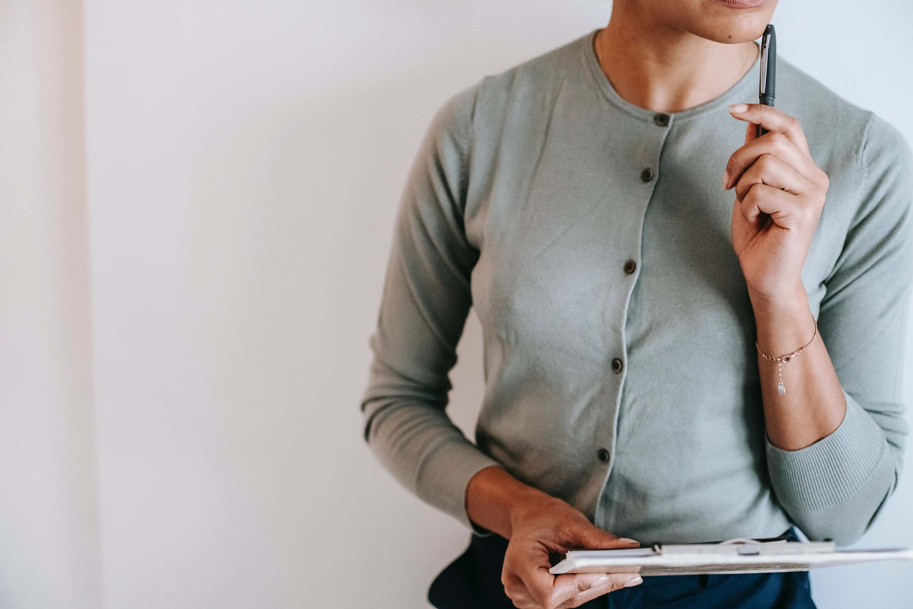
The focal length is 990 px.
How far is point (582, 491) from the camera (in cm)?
88.7
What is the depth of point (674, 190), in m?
0.859
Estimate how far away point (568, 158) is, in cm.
89.9
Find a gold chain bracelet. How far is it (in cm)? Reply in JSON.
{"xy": [786, 358], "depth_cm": 80.3}
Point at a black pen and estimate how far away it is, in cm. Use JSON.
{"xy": [768, 70], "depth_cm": 77.1}
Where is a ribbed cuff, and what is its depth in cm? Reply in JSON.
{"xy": [829, 463], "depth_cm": 83.0}
